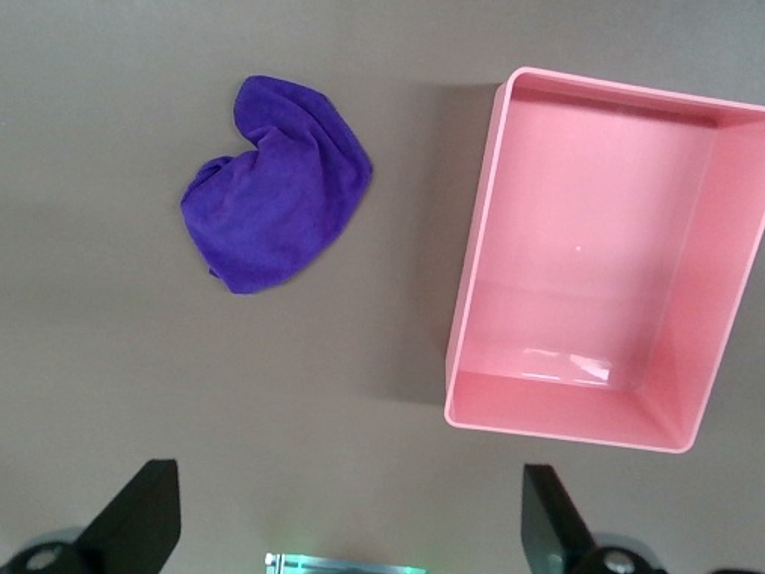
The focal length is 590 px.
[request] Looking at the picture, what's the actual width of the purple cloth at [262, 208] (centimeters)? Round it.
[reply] Looks like 14 cm.
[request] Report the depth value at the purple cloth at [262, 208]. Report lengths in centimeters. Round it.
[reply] 55 cm or so.
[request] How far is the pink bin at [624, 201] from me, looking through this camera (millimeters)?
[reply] I'd estimate 582 mm.
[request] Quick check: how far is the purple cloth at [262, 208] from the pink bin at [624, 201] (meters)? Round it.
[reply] Around 0.36 m.
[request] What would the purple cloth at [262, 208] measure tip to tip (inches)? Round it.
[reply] close to 8 in
